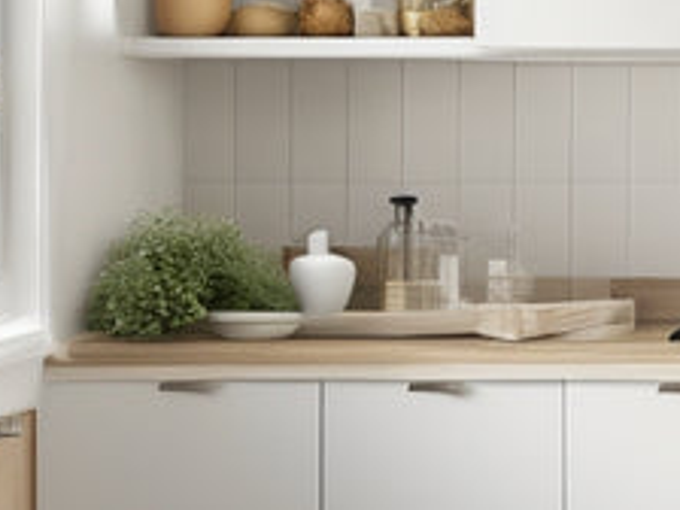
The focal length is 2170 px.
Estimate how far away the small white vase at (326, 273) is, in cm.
419.9
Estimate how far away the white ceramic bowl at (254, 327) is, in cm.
395.1
